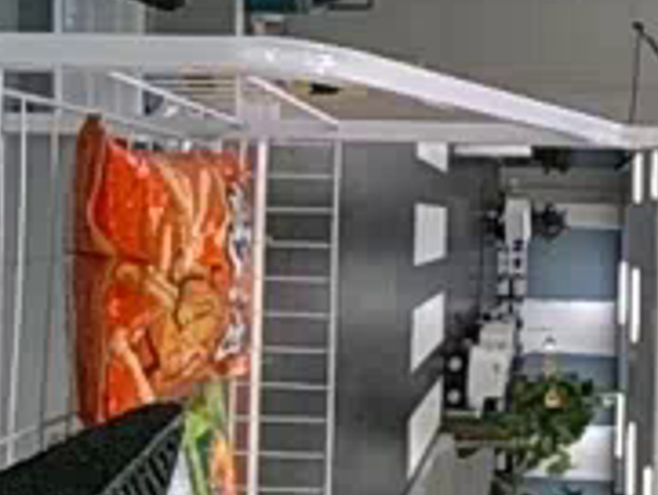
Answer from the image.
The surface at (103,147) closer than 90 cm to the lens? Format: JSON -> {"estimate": true}
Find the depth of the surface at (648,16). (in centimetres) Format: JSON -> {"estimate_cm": 203.0}
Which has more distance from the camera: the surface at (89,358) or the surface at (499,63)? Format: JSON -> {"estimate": "surface at (499,63)"}
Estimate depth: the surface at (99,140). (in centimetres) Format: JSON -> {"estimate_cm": 40.0}
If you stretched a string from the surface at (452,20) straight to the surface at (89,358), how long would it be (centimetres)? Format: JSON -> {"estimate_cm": 196.9}
